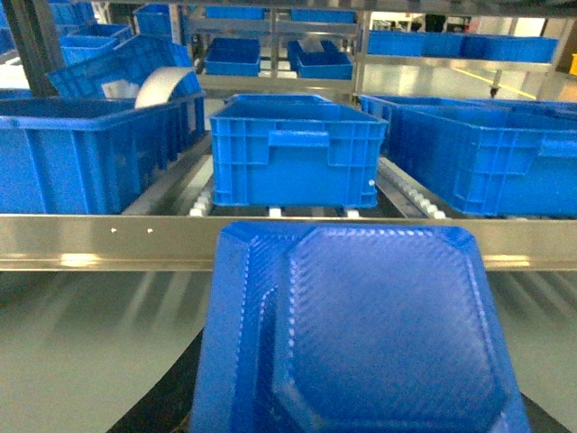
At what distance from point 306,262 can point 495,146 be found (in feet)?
2.18

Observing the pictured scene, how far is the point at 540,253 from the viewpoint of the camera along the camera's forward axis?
0.64 meters

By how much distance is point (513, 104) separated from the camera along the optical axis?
44.98 inches

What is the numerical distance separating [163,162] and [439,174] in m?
0.63

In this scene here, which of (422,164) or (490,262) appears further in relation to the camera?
(422,164)

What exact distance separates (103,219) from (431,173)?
664 mm

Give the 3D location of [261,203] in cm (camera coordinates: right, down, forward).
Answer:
(-6.8, -4.1, 67.5)

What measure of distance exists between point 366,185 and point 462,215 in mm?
195

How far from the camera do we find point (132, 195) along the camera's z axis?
678 millimetres

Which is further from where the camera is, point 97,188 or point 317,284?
point 97,188

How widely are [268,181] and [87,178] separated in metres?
0.29

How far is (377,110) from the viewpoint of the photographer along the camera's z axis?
1208 mm

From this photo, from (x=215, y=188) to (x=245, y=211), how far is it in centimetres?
7.2

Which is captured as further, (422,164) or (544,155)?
(422,164)

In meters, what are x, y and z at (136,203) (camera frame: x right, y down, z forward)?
(-0.287, -0.039, 0.644)

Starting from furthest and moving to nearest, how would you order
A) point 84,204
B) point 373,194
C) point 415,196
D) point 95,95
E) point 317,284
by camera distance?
point 95,95 → point 415,196 → point 373,194 → point 84,204 → point 317,284

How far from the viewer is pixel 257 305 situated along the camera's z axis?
71 mm

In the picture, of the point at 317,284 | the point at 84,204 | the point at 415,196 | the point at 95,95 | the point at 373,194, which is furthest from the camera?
the point at 95,95

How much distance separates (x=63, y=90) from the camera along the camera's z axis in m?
0.98

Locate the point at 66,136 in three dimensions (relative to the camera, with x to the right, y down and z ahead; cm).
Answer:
(-34.0, -13.0, 52.9)

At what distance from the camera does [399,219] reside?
23.12 inches

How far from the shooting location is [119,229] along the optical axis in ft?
1.90

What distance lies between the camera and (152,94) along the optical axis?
2.982 feet
